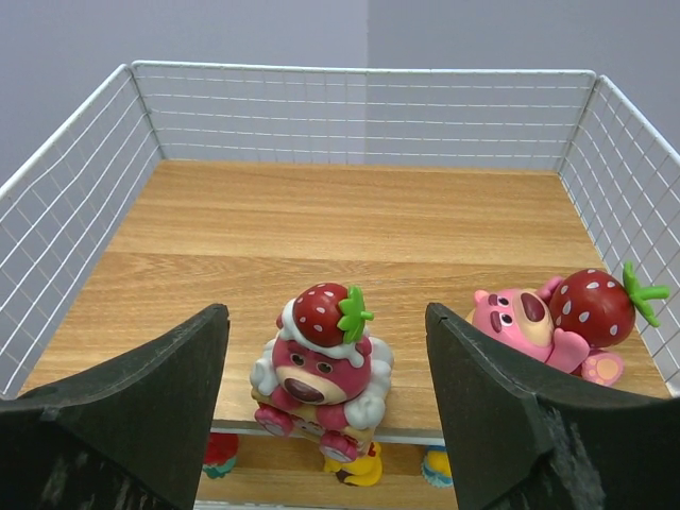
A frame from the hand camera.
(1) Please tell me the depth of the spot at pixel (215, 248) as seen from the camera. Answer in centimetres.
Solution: Roughly 24.3 centimetres.
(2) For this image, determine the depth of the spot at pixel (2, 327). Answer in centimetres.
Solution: 17.5 centimetres or so.
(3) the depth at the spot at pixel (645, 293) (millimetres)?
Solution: Around 152 millimetres.
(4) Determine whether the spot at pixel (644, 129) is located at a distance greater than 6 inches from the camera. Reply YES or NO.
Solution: YES.
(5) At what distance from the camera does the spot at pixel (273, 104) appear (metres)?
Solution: Its depth is about 0.275 metres.
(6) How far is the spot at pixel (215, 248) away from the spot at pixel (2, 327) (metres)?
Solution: About 0.104 metres, straight-line.
